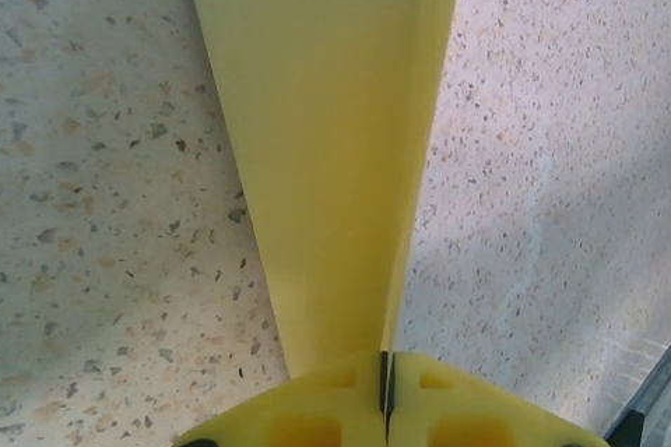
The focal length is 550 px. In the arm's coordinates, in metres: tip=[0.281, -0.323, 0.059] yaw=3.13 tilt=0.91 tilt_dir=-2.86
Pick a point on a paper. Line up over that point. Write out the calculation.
Paper: at (332, 126)
Spot straight below the gripper: (225, 300)
Offset right in the picture ≈ 0.032 m
Offset up in the picture ≈ 0.036 m
Picture right, in the arm's axes = (cos(yaw), sin(yaw)) = (cos(3.13), sin(3.13)) = (-1.000, 0.012)
Picture up, in the arm's axes = (-sin(yaw), cos(yaw)) = (-0.012, -1.000)
Move = offset right · picture right + offset up · picture up = 0.032 · (-1.000, 0.012) + 0.036 · (-0.012, -1.000) = (-0.032, -0.036) m
Goal = tip + move = (0.281, -0.323) + (-0.032, -0.036) = (0.249, -0.359) m
Length of the move = √((-0.032)² + (-0.036)²) = 0.048 m
Already lined up (within 0.02 m)? 0.048 ≥ 0.02, so no
